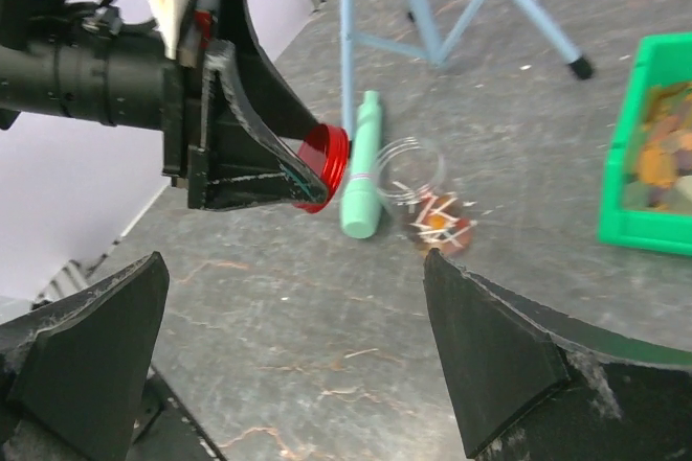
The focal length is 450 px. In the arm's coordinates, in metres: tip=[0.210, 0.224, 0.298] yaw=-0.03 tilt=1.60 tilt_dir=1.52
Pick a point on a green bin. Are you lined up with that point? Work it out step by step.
Green bin: at (685, 55)
Going straight down, the gripper lands at: (488, 453)
Error right in the image ≈ 0.245 m
Error up in the image ≈ 0.259 m
Image right, in the arm's axes = (cos(yaw), sin(yaw)) = (cos(-0.03), sin(-0.03)) = (1.000, -0.030)
Image up, in the arm's axes = (-sin(yaw), cos(yaw)) = (0.030, 1.000)
Move = error right × image right + error up × image up = 0.245 × (1.000, -0.030) + 0.259 × (0.030, 1.000) = (0.253, 0.252) m
Goal = tip + move = (0.210, 0.224) + (0.253, 0.252) = (0.463, 0.476) m
Length of the move = √(0.253² + 0.252²) = 0.357 m
Lined up (within 0.02 m)? 0.357 ≥ 0.02, so no
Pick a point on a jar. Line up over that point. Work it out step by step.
Jar: at (436, 215)
Going straight down, the gripper lands at: (488, 453)
Error right in the image ≈ 0.013 m (measured parallel to the ground, though from here the point appears left of the landing spot)
Error up in the image ≈ 0.194 m
Image right, in the arm's axes = (cos(yaw), sin(yaw)) = (cos(-0.03), sin(-0.03)) = (1.000, -0.030)
Image up, in the arm's axes = (-sin(yaw), cos(yaw)) = (0.030, 1.000)
Move = error right × image right + error up × image up = 0.013 × (1.000, -0.030) + 0.194 × (0.030, 1.000) = (0.019, 0.194) m
Goal = tip + move = (0.210, 0.224) + (0.019, 0.194) = (0.229, 0.418) m
Length of the move = √(0.019² + 0.194²) = 0.195 m
Lined up before the move (within 0.02 m)? 0.195 ≥ 0.02, so no
